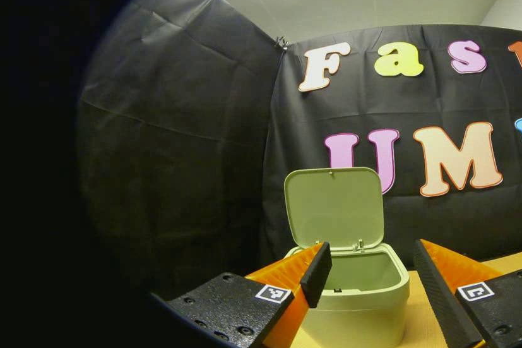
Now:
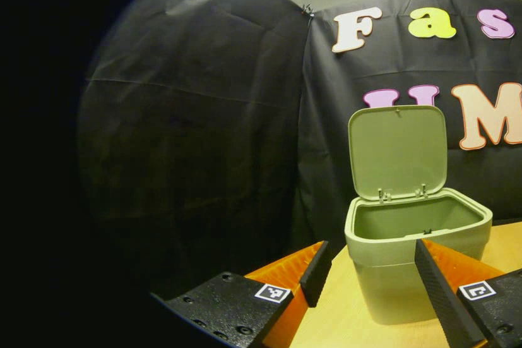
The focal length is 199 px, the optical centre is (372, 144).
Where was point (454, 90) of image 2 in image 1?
[416, 134]
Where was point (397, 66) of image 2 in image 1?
[359, 108]
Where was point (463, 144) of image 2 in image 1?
[424, 191]
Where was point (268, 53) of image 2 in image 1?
[236, 91]
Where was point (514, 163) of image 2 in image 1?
[481, 206]
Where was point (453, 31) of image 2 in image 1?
[420, 68]
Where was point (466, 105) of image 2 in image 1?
[429, 150]
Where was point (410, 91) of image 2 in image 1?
[370, 136]
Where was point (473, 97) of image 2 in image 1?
[436, 141]
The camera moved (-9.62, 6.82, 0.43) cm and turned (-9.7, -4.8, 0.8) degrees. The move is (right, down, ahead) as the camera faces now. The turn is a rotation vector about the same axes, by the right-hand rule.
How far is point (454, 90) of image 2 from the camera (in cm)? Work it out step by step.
Same point in image 1: (416, 134)
Lens distortion: too large to triangulate
Depth by eye: about 75.6 cm
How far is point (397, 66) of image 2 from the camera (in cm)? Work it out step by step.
Same point in image 1: (359, 108)
Lens distortion: too large to triangulate
Depth by eye: about 83.1 cm
